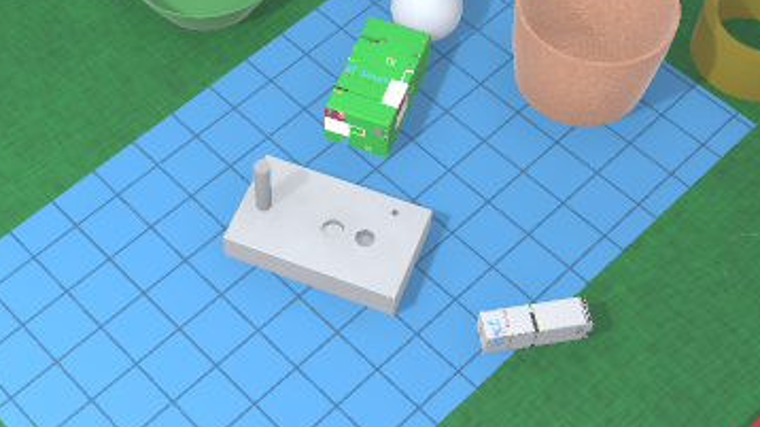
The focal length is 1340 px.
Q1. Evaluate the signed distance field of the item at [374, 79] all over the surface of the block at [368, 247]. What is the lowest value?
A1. roughly 2 inches

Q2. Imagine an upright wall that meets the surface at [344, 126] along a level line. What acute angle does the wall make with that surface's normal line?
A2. roughly 90°

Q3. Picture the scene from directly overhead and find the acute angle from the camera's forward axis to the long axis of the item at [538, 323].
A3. roughly 75°

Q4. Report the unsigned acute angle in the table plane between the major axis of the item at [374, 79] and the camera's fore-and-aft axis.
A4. roughly 17°

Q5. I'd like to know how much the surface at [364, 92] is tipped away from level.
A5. roughly 0°

